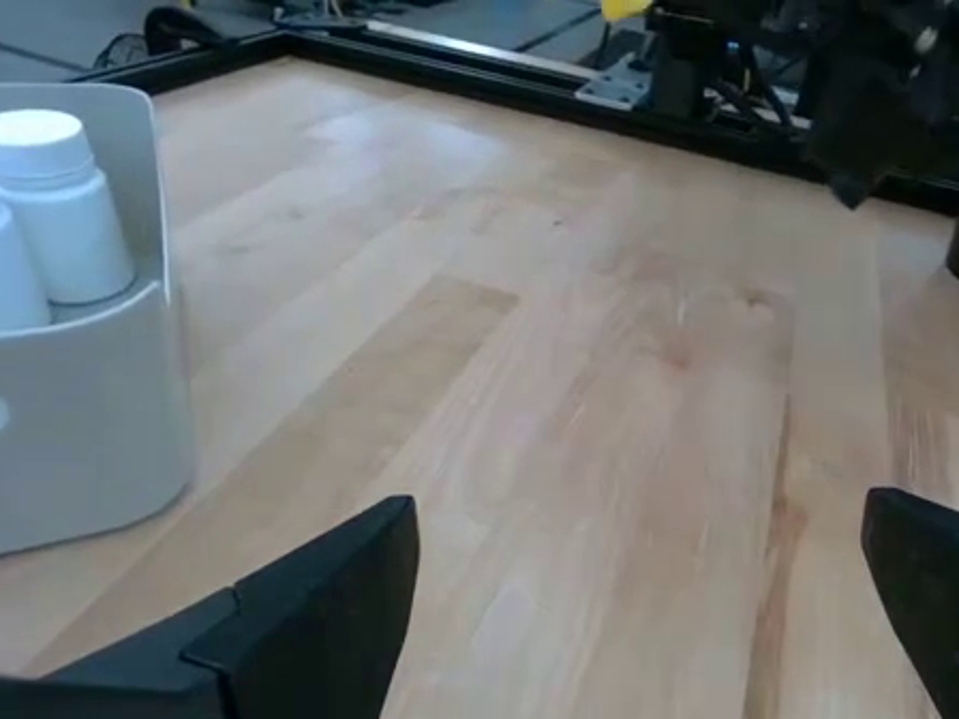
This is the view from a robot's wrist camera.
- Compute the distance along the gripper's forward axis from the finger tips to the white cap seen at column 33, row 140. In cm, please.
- 18 cm
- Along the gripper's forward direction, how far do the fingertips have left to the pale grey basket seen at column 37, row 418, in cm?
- 7 cm
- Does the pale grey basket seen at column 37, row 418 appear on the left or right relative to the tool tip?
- left
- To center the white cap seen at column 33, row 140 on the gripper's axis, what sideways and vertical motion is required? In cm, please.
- left by 22 cm, then up by 6 cm
